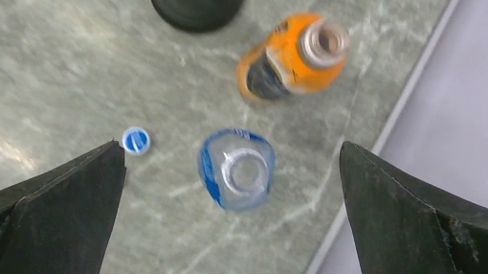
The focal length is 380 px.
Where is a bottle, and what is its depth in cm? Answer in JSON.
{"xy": [299, 59], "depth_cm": 27.7}
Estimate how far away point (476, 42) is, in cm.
47.6
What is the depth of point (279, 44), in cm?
28.9
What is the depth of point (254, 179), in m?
0.267
